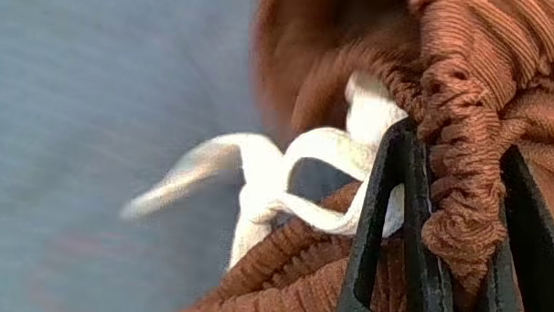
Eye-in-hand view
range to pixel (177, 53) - 24cm
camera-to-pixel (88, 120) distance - 23cm
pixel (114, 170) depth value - 23cm
